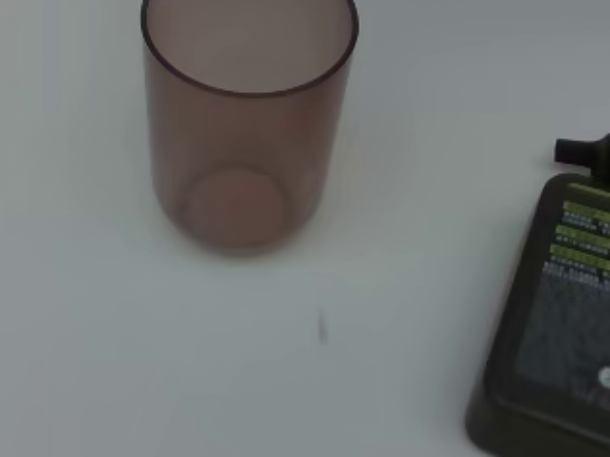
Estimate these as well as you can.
Checking: how far is the cup at x=248, y=101 from my camera right now? No need to be exact.
=> The estimated depth of the cup at x=248, y=101 from the camera is 35 centimeters.
Which is at a greater distance from the camera, the point at x=311, y=263 or the point at x=556, y=18?
=> In this photo, of the point at x=311, y=263 and the point at x=556, y=18, the more distant one is the point at x=556, y=18.
Can you tell me whether the point at x=485, y=80 or the point at x=454, y=446 is closer to the camera?
=> Between the point at x=485, y=80 and the point at x=454, y=446, the one closer to the camera is the point at x=454, y=446.
Work out how far the point at x=510, y=132 is from the camera's viewpoint. No need to be exact.
=> From where the picture was taken, the point at x=510, y=132 is about 48 centimeters away.
Of the two, the point at x=114, y=12 and the point at x=288, y=450, which one is farther back?
=> Of the point at x=114, y=12 and the point at x=288, y=450, the camera is farther from the point at x=114, y=12.
Distance, the point at x=311, y=263 to the cup at x=248, y=101? No need to be exact.
=> The cup at x=248, y=101 lies at a distance from the point at x=311, y=263 of about 10 centimeters.
Let me check the distance from the point at x=556, y=18 to the point at x=114, y=12. No need to be exact.
=> The direct distance between the point at x=556, y=18 and the point at x=114, y=12 works out to 19 centimeters.
